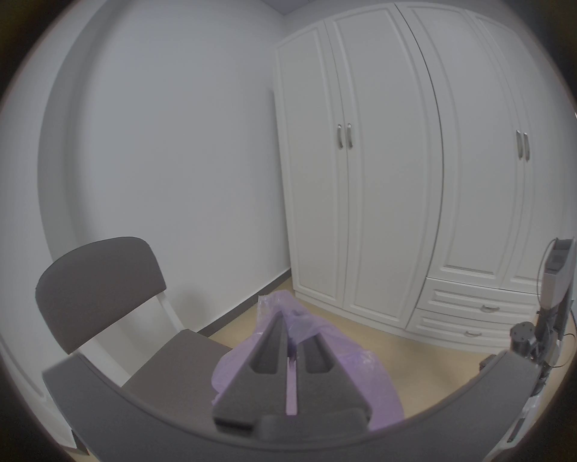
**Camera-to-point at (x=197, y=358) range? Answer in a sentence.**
The camera is 32.5 centimetres from the point at (x=197, y=358).

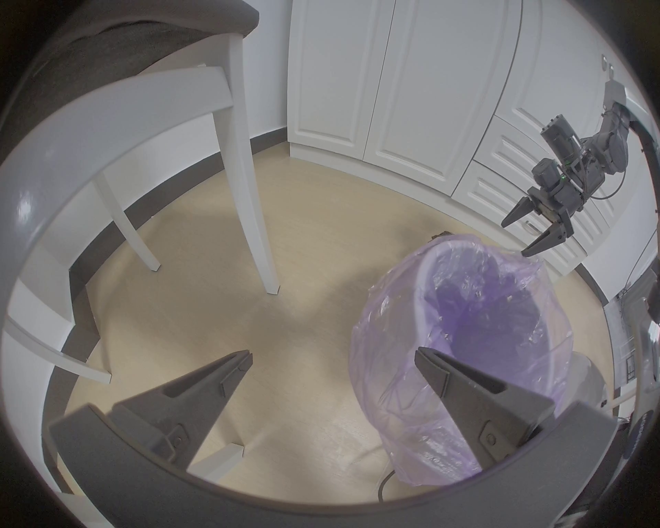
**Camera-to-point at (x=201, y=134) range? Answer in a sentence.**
The camera is 52.3 centimetres from the point at (x=201, y=134).

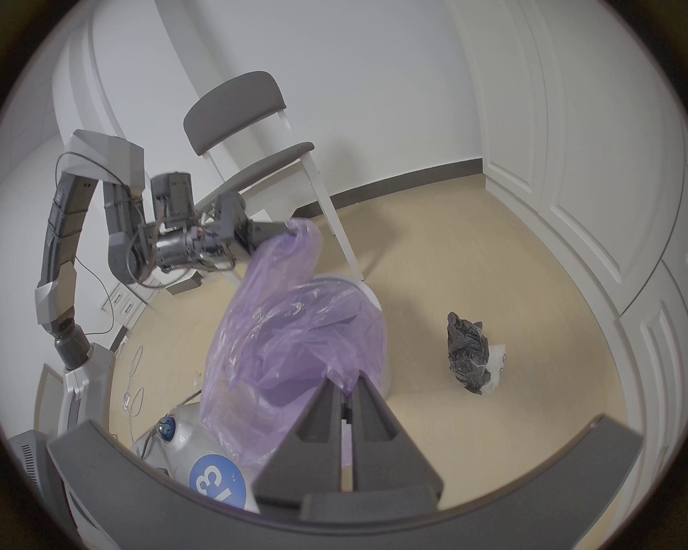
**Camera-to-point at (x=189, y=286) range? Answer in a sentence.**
The camera is 116.1 centimetres from the point at (x=189, y=286).

